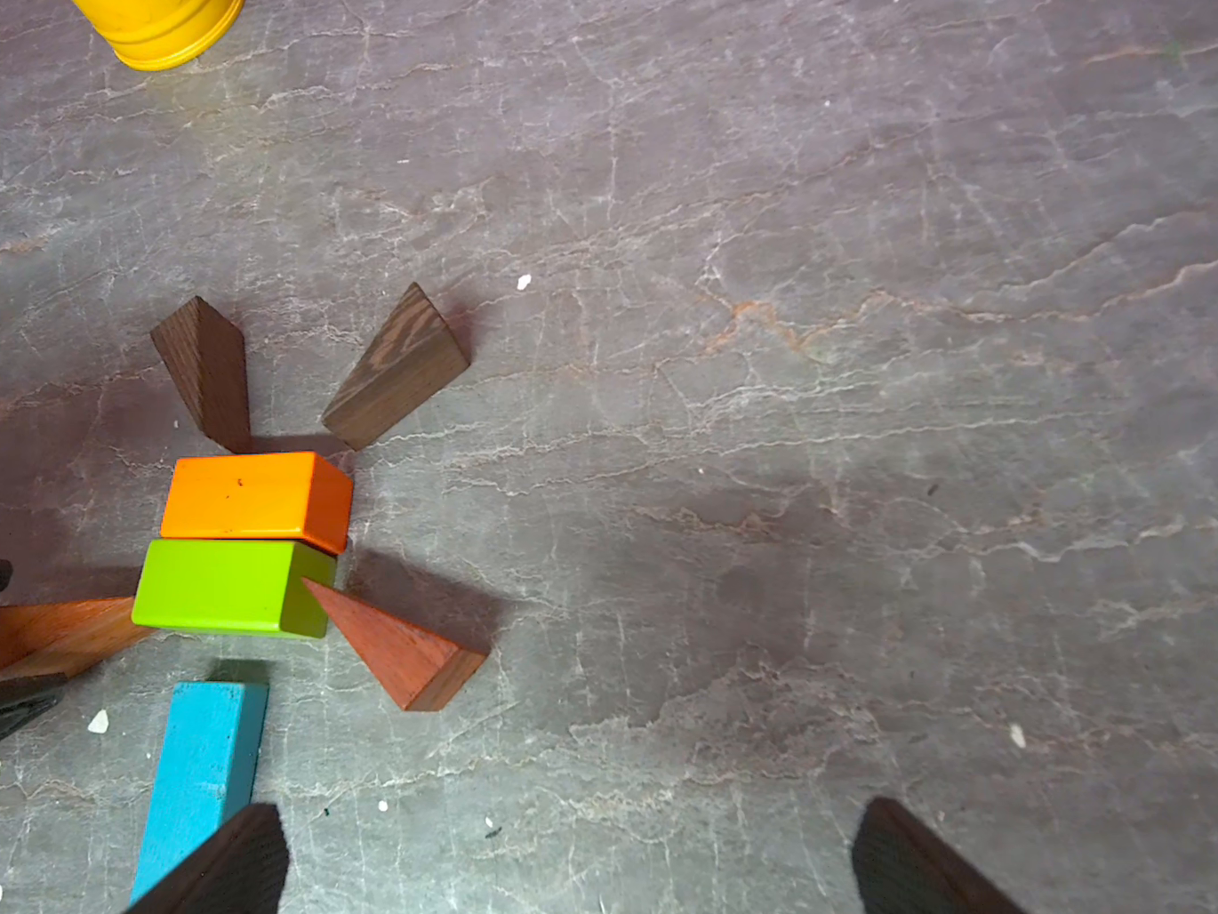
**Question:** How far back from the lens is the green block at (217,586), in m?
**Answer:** around 0.214 metres

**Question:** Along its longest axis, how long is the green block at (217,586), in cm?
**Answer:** around 6.4 centimetres

